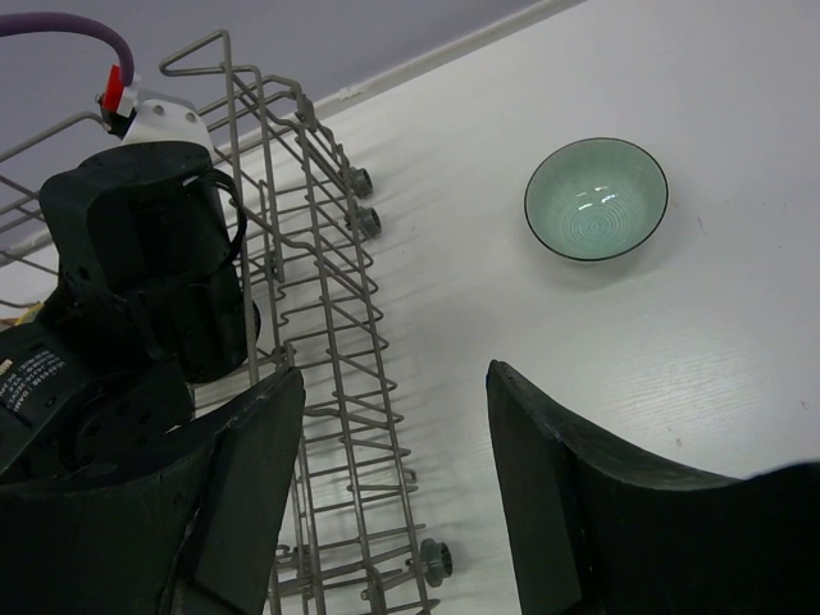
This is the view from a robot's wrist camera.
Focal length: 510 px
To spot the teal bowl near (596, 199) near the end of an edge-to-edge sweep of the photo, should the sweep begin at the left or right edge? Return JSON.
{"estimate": "left"}
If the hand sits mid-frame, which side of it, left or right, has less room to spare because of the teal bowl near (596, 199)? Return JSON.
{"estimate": "right"}
